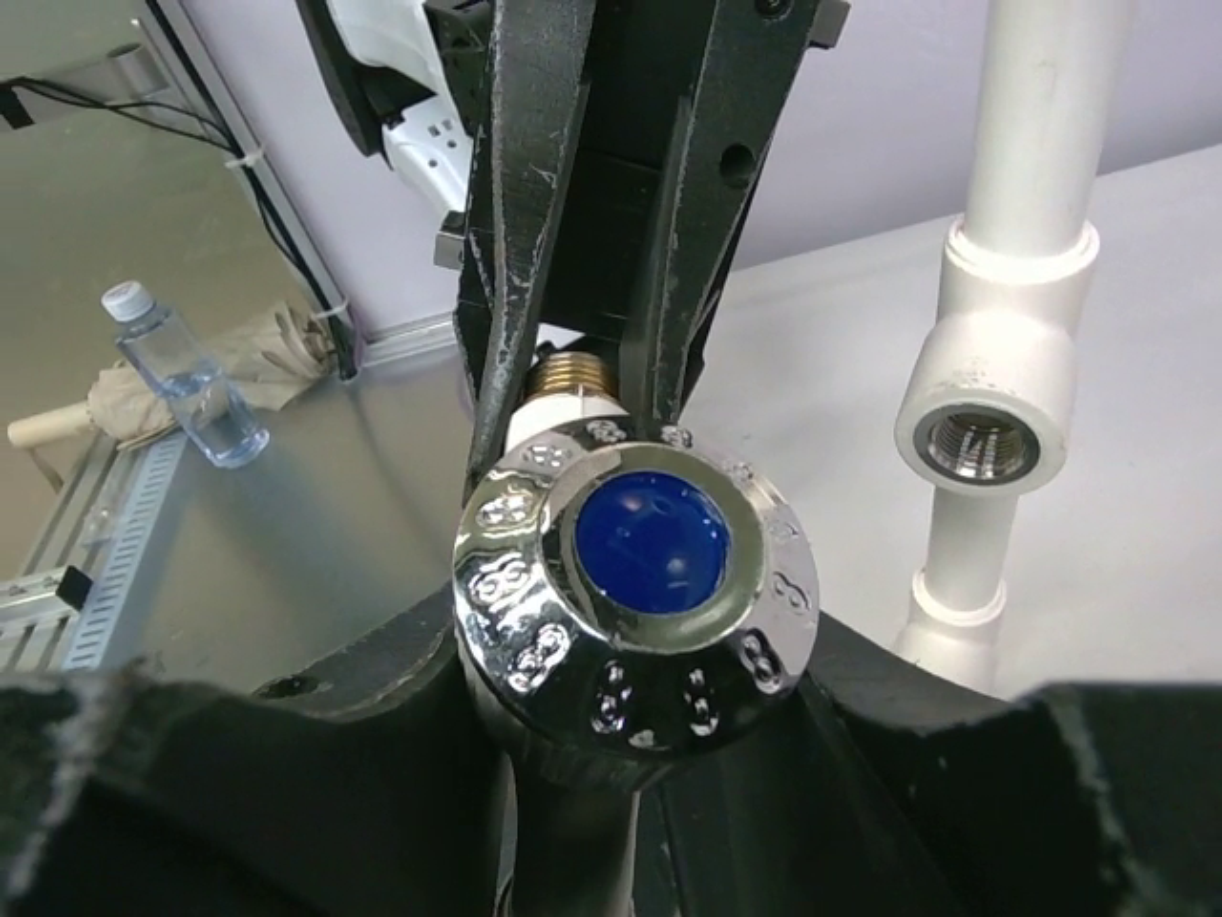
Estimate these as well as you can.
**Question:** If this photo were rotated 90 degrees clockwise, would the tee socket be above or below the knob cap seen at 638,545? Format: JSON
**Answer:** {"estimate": "below"}

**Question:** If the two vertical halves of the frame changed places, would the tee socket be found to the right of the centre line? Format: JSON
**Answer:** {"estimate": "no"}

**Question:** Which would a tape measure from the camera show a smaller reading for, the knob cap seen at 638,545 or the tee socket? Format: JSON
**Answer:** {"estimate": "the knob cap"}

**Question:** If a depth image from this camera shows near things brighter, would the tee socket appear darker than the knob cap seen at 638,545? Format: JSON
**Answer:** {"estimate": "yes"}

